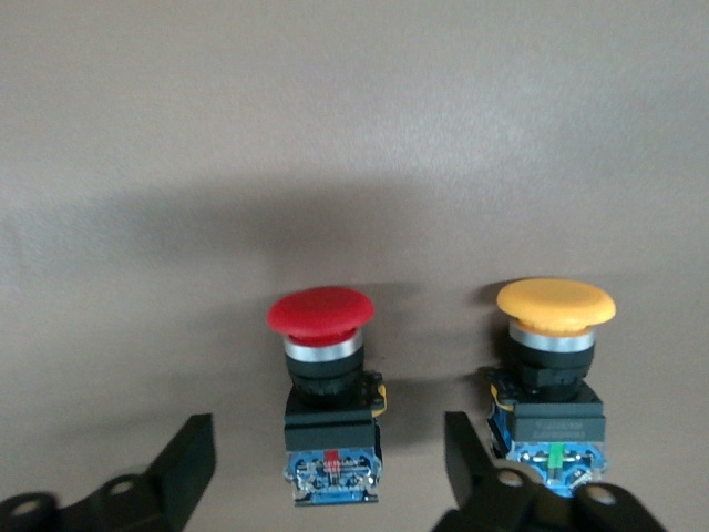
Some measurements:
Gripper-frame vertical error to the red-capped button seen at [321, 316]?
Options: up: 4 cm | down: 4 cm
up: 4 cm

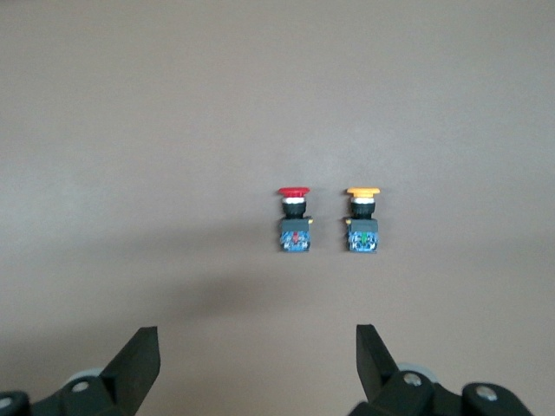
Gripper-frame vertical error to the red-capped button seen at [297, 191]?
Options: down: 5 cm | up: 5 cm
up: 5 cm

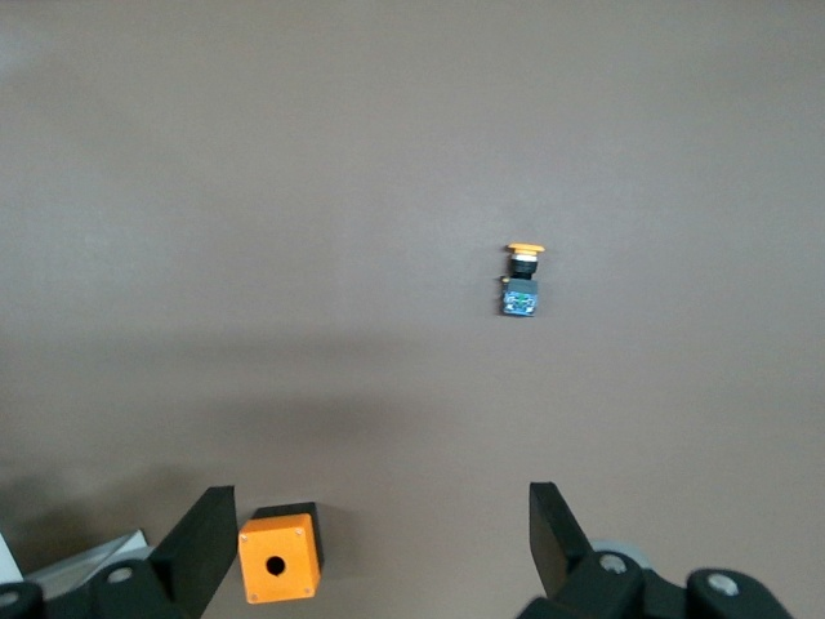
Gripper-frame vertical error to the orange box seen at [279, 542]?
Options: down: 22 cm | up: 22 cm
down: 22 cm

